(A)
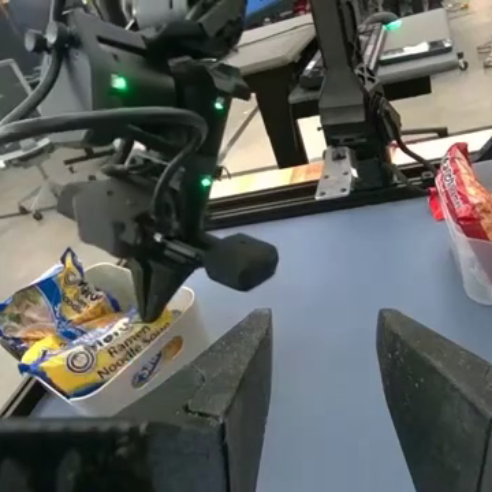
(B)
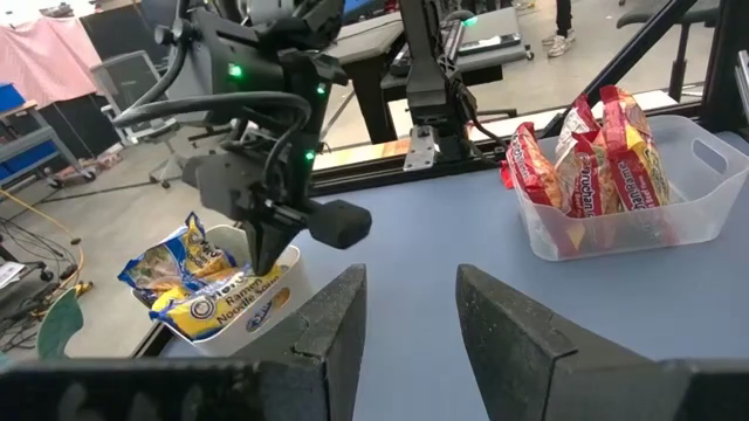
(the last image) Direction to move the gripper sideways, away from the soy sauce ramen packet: right.
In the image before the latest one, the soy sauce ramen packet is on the left.
